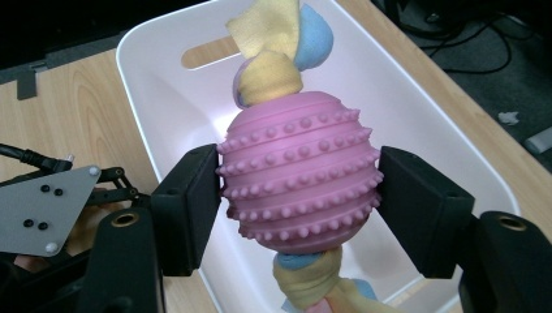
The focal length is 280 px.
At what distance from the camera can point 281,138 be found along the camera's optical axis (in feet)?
0.260

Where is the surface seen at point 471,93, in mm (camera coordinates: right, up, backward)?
(879, 282, -1257)

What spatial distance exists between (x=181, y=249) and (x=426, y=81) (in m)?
0.427

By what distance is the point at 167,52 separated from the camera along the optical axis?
0.797 feet

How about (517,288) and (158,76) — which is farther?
(158,76)

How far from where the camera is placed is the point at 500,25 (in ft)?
4.851

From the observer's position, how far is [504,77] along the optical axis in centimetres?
131.3

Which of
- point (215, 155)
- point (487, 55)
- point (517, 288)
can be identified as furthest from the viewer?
point (487, 55)

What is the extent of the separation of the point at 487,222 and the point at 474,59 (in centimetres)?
165.5

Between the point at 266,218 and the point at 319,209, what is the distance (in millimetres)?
15

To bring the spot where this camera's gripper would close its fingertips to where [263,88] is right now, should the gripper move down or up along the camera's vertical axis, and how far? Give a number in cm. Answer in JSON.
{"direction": "up", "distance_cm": 2.8}

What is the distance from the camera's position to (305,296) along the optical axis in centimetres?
8.9

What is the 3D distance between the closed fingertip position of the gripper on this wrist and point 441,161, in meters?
0.148

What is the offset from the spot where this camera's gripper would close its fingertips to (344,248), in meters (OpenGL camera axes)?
(0.060, -0.086, -0.172)

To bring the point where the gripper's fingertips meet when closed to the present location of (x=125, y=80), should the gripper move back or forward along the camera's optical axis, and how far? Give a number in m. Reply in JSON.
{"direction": "forward", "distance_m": 0.078}

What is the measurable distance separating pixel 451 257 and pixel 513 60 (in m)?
1.780

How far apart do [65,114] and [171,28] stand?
216 mm

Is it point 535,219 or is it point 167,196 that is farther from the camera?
point 535,219

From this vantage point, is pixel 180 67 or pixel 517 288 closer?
pixel 517 288

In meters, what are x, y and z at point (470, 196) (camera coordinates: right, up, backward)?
(0.047, -0.010, -0.068)

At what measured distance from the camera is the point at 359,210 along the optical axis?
0.083 metres

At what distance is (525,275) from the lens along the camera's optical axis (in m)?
0.050

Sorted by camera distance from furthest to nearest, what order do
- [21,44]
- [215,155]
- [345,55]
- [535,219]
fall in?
[21,44], [535,219], [345,55], [215,155]

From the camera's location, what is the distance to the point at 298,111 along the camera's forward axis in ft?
0.272

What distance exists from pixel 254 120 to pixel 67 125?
1.155 feet

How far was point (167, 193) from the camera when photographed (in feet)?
0.230

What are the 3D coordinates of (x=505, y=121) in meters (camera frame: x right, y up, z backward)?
(0.962, 0.143, -1.173)
